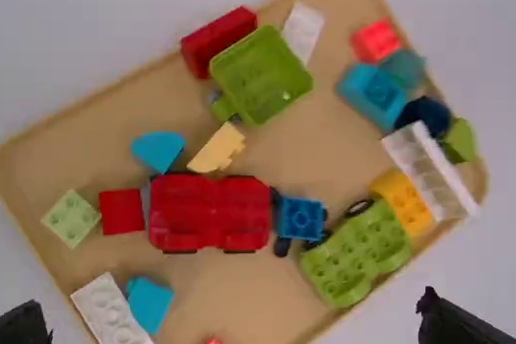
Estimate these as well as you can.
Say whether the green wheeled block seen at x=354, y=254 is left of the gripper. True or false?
false
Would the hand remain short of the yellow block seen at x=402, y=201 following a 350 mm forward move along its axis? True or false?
false
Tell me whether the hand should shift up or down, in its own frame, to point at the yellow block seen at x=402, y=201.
For pointing at the yellow block seen at x=402, y=201, the required vertical shift in the gripper's own frame is down.
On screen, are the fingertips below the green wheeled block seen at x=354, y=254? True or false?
True.
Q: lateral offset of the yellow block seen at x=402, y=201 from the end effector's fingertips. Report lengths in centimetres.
I'd say 15.0 cm right.
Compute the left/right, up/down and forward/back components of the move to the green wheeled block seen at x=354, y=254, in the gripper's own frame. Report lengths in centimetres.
Move the gripper 10.1 cm right, 12.3 cm down and 19.0 cm forward.
